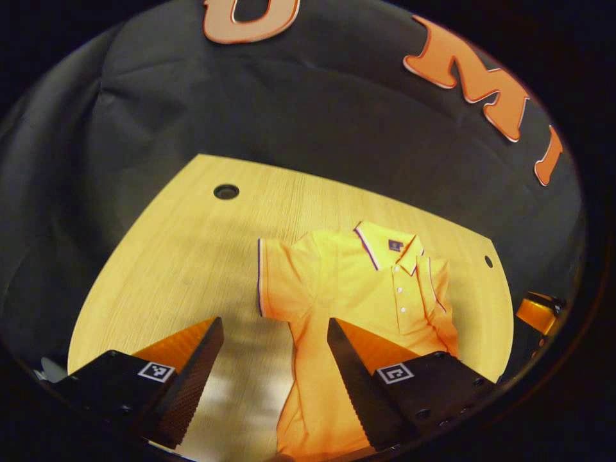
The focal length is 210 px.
How far is the shirt at (366, 289) from me, looking through this camera?
Options: 58.6 inches | 28.0 inches | 6.4 inches | 13.4 inches
13.4 inches
How far is pixel (305, 145) from me, looking through this camera?
Options: 8.8 inches | 18.2 inches | 37.4 inches
18.2 inches
How far is pixel (174, 152) from me, looking through this camera?
Options: 18.4 inches | 35.3 inches
18.4 inches
How far is pixel (436, 239) from me, looking through this camera?
Options: 43.8 inches | 9.6 inches | 93.3 inches | 20.5 inches
20.5 inches
How far is pixel (418, 124) from me, looking through this camera?
Options: 14.0 inches | 1.6 inches | 6.8 inches | 3.4 inches
14.0 inches
